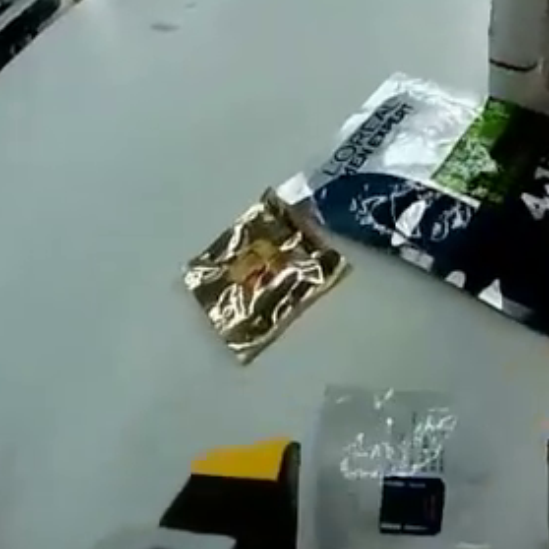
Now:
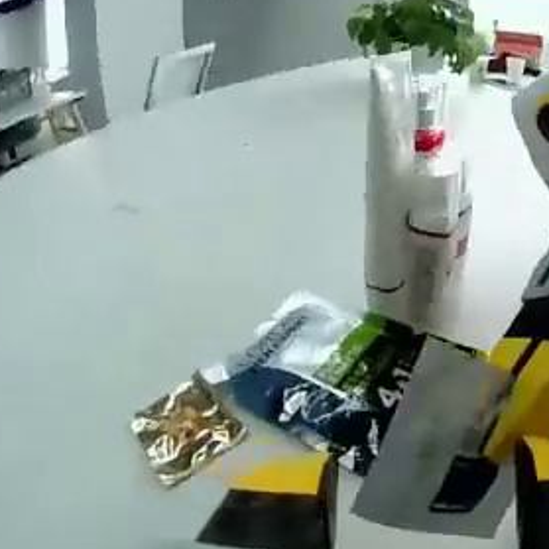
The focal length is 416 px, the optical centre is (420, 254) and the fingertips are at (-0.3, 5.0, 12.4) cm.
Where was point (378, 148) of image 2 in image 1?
out of view
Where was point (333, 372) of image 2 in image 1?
[457, 174]
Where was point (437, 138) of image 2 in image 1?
out of view
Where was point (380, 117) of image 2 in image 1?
out of view
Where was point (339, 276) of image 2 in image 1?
[444, 58]
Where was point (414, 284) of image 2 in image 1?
out of view
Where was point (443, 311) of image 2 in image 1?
out of view
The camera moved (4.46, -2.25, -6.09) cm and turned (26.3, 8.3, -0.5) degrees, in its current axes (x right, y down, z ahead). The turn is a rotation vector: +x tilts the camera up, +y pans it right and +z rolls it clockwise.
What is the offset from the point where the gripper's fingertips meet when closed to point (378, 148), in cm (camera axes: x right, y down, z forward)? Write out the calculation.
Match in image 1: out of view, so can't triangulate
Estimated depth ≈ 22.9 cm
Right of the camera ≈ -2.3 cm
Down from the camera ≈ -6.0 cm
Offset = (right, down, depth) - fingertips = (-2.3, -6.0, 22.9) - (-0.3, 5.0, 12.4) = (-2.0, -11.0, 10.5) cm
Is that point where the fingertips would close? no
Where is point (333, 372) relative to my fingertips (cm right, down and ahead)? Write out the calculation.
Match in image 1: (457, 174)
Lens distortion: too large to triangulate
Estimated depth ≈ 25.8 cm
Right of the camera ≈ -5.6 cm
Down from the camera ≈ 7.7 cm
Offset = (right, down, depth) - fingertips = (-5.6, 7.7, 25.8) - (-0.3, 5.0, 12.4) = (-5.3, 2.7, 13.4) cm
Is that point where the fingertips would close? no
